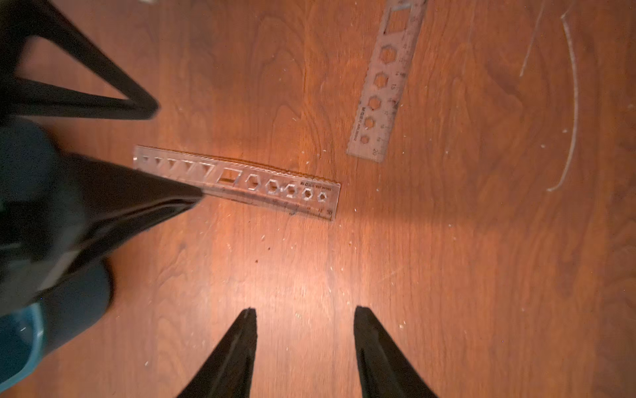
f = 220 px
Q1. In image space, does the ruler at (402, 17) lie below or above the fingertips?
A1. In the image, the ruler at (402, 17) is above the fingertips.

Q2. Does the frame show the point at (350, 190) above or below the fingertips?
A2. The point at (350, 190) appears above the fingertips in the frame.

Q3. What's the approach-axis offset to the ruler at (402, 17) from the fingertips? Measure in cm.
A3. The ruler at (402, 17) is 15.1 cm ahead.

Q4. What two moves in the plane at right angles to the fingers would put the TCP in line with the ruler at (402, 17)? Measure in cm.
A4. 7.0 cm to the right and 12.7 cm up in the tool frame.

